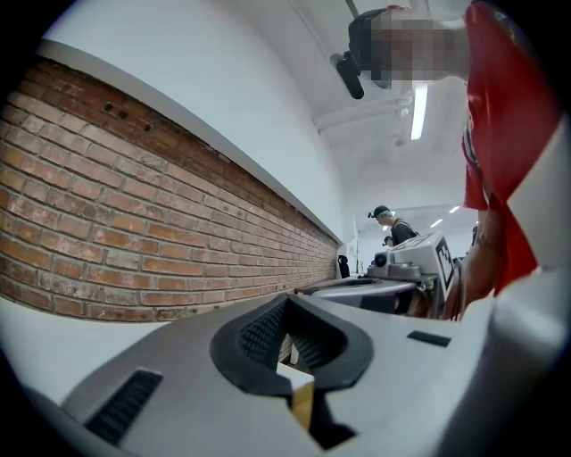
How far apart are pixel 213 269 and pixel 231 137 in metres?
0.610

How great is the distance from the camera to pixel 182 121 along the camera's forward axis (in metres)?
0.384

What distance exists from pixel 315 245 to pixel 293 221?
24.32 inches

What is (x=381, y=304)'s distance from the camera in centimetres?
9.2

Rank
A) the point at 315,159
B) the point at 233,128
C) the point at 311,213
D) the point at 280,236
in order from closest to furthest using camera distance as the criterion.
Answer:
the point at 233,128 < the point at 280,236 < the point at 311,213 < the point at 315,159

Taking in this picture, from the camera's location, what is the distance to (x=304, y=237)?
1.429 metres

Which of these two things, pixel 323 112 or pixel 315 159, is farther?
pixel 323 112

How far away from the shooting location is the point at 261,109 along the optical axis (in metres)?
0.703

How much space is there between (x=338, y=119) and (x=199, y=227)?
2286mm

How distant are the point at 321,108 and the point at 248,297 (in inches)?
106.65

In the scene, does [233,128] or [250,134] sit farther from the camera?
[250,134]

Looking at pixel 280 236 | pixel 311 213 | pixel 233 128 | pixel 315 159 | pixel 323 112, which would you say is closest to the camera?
pixel 233 128

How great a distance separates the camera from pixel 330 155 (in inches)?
94.83

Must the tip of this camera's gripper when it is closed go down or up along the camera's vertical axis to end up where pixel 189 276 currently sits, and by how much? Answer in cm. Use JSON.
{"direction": "down", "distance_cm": 14.1}

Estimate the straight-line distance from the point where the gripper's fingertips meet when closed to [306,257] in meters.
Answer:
1.377

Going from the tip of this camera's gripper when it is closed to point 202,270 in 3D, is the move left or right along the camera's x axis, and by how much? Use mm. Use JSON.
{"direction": "left", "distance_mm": 372}

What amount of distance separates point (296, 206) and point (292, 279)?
65.2 cm

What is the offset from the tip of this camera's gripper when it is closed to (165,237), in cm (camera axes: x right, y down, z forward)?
(-45.3, -1.8, 28.8)

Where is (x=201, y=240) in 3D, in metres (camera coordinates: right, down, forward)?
(-0.368, 0.053, 0.525)

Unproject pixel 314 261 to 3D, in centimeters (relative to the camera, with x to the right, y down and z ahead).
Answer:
(34.7, 40.9, 163.7)

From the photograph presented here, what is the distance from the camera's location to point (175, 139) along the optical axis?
41.5cm

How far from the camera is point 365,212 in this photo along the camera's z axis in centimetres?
293.4

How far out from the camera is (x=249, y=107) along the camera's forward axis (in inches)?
23.95

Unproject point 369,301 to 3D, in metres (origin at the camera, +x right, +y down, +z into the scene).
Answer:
(0.068, 0.060, 0.093)

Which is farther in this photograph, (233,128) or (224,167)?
(224,167)

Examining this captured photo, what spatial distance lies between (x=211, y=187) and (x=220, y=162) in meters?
0.160

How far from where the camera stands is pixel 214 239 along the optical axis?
0.582m
